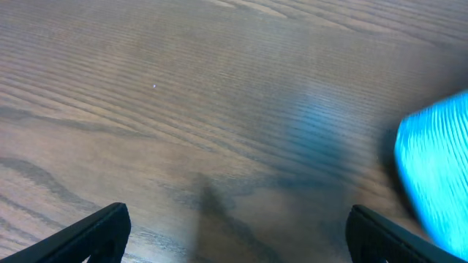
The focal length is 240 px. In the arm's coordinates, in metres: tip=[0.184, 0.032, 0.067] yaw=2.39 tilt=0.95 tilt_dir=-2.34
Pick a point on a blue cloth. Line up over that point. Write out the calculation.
Blue cloth: pixel (431, 145)
Spot straight below the gripper: (232, 233)
Gap right in the image ≈ 0.123 m
Gap up in the image ≈ 0.046 m
Image right, in the arm's axes = (cos(yaw), sin(yaw)) = (cos(2.39), sin(2.39)) = (-0.731, 0.683)
Image up, in the arm's axes = (-sin(yaw), cos(yaw)) = (-0.683, -0.731)
Move = gap right × image right + gap up × image up = 0.123 × (-0.731, 0.683) + 0.046 × (-0.683, -0.731) = (-0.121, 0.050) m
New position = tip + move = (0.184, 0.032) + (-0.121, 0.050) = (0.063, 0.082) m
Distance to move = √((-0.121)² + 0.050²) = 0.131 m
Lined up already (within 0.02 m)? 0.131 ≥ 0.02, so no
